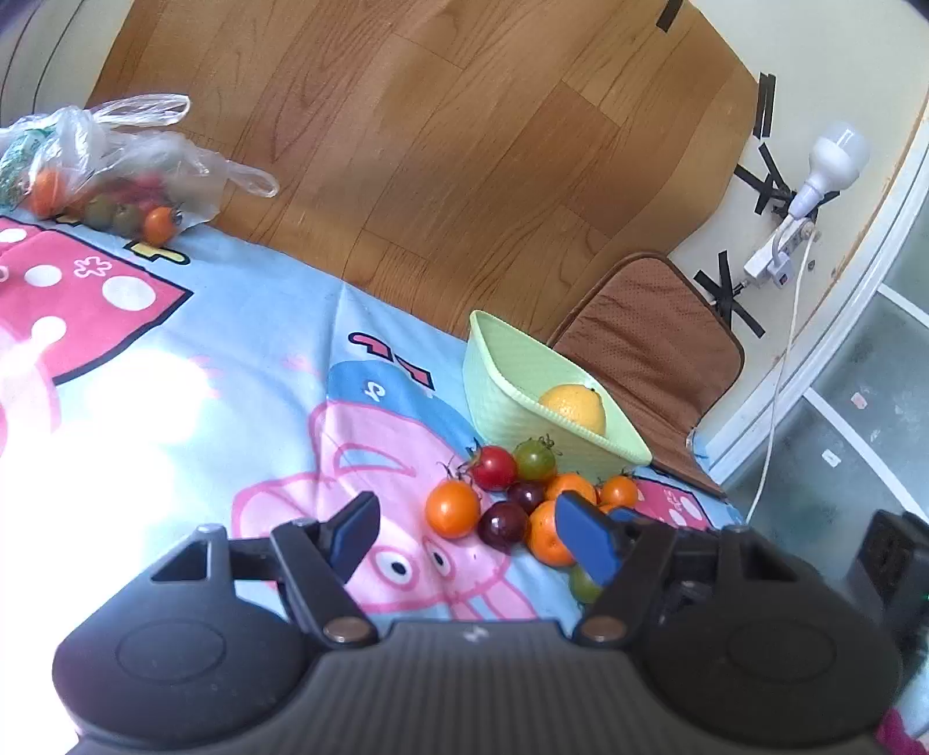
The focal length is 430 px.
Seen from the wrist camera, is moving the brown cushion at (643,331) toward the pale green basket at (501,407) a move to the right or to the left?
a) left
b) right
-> a) left
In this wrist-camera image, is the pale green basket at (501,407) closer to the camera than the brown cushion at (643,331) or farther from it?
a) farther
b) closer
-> b) closer
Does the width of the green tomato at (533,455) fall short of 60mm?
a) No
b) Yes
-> b) Yes
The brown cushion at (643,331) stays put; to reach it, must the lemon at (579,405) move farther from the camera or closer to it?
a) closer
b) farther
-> b) farther
